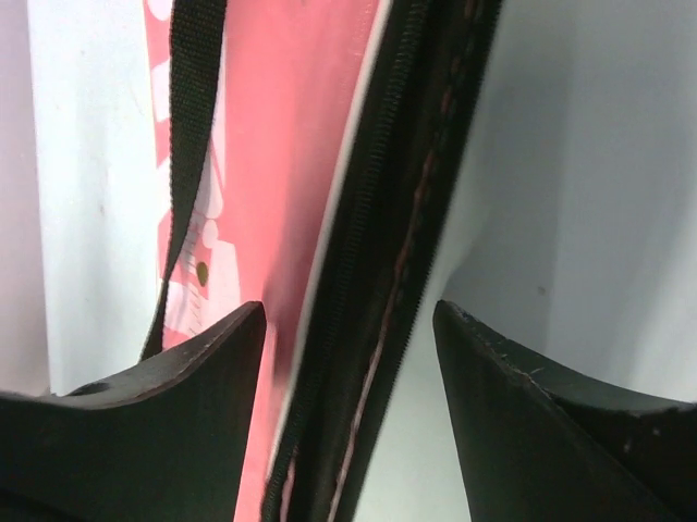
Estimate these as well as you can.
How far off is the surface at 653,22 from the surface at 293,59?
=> 10 cm
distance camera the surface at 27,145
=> 48 cm
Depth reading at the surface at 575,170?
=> 12 cm
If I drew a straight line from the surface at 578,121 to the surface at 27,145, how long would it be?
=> 57 cm
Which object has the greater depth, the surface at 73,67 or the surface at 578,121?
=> the surface at 73,67
